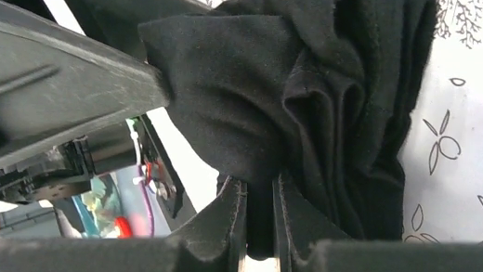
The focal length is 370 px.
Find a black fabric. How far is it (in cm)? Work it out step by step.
Pixel: (296, 77)
Opposite edges: (208, 163), (429, 51)
Apparent span = √((429 - 208)² + (163 - 51)²) = 248 px
Actual span ≈ 7.9 cm
Depth = focal length · actual span / apparent span = 370 · 7.9 / 248 = 11.8 cm
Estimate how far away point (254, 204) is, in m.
0.119
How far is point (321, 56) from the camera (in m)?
0.109
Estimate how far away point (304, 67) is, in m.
0.113
